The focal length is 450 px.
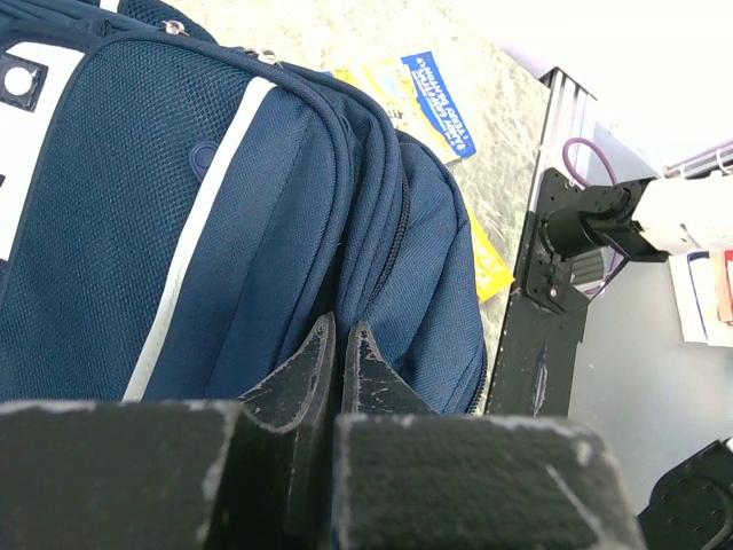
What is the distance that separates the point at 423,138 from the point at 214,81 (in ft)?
1.163

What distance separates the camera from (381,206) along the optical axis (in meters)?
0.158

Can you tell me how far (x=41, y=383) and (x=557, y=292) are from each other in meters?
0.531

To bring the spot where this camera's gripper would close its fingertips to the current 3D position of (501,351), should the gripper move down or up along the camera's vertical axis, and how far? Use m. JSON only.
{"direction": "down", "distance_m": 0.065}

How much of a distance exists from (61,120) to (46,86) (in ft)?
0.065

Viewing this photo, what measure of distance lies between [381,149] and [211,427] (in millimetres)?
147

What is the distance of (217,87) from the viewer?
0.171m

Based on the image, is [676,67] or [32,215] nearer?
[32,215]

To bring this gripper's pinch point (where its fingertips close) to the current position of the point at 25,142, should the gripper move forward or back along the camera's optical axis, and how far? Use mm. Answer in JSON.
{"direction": "forward", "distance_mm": 22}

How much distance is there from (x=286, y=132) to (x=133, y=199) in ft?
0.205

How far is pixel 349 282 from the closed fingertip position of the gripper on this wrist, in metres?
0.016

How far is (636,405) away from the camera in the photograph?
0.592 meters

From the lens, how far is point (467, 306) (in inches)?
6.71

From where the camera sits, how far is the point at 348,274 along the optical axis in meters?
0.153

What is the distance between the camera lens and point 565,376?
0.539 metres

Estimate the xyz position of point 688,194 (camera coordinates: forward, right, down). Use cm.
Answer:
(40.9, 29.9, -7.7)

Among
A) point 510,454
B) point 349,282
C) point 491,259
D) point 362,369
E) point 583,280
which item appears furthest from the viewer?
point 583,280

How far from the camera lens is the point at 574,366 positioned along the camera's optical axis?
21.68 inches

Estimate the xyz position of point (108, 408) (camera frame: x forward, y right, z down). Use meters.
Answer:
(0.035, -0.020, 0.010)

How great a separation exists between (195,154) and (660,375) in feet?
2.277

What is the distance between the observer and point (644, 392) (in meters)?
0.605

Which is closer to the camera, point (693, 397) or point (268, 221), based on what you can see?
point (268, 221)

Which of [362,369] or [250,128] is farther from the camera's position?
[250,128]

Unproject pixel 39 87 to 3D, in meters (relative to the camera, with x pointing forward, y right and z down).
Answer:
(0.175, -0.129, -0.075)

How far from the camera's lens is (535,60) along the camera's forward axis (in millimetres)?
683

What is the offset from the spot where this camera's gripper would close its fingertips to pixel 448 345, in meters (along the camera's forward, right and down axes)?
(0.015, 0.036, 0.007)

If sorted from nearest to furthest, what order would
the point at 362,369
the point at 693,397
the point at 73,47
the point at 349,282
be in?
the point at 362,369 < the point at 349,282 < the point at 73,47 < the point at 693,397
